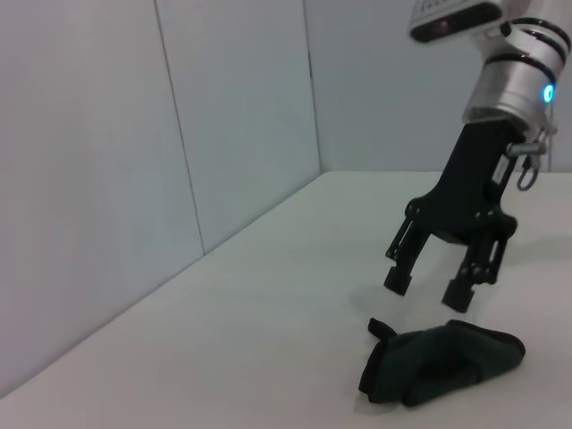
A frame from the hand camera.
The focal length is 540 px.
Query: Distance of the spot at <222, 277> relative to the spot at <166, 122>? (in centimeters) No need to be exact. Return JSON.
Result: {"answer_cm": 20}
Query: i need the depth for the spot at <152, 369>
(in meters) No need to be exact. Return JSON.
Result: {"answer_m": 0.50}
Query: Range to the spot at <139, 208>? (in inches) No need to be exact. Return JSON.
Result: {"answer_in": 24}
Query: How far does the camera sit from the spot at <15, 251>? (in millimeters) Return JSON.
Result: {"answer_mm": 492}
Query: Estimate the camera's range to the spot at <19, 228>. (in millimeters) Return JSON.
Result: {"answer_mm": 493}
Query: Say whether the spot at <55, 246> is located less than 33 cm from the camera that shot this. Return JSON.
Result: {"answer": false}
